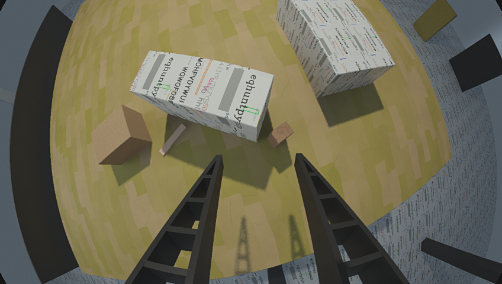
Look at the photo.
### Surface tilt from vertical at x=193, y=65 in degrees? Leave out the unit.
90

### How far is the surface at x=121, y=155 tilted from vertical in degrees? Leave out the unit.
0

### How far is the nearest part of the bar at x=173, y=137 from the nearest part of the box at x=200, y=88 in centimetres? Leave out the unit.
0.8

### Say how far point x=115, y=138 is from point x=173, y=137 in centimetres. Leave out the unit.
10.0

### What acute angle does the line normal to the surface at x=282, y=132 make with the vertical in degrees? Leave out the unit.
0

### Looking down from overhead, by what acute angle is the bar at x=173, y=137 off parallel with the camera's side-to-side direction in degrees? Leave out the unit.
49

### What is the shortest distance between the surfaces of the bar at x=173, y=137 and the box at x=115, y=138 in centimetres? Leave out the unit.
2.4

